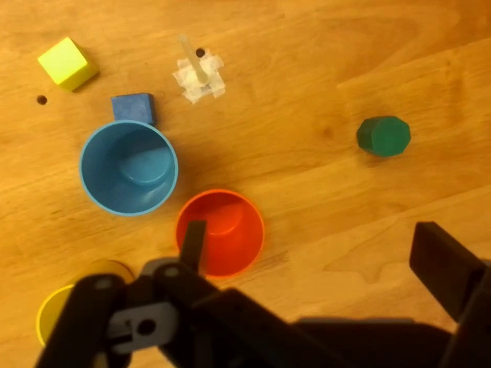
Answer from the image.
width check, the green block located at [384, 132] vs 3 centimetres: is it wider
Yes.
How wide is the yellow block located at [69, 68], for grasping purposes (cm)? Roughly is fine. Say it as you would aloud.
Three centimetres.
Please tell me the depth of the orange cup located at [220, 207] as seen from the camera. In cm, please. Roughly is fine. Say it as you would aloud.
Forty centimetres.
